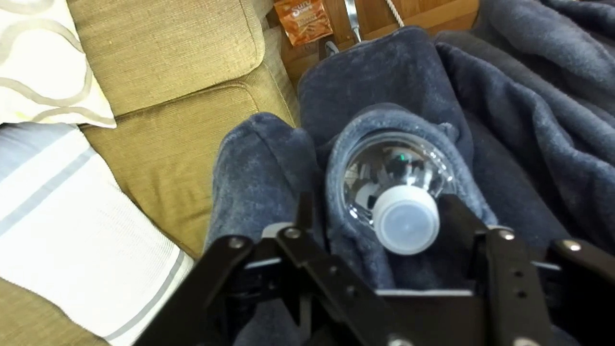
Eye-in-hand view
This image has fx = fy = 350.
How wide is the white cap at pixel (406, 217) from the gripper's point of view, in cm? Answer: About 2.7 centimeters, judging by the image.
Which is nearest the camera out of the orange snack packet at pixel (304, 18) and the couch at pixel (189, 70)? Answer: Looks like the couch.
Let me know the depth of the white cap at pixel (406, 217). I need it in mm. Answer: That's 150 millimeters.
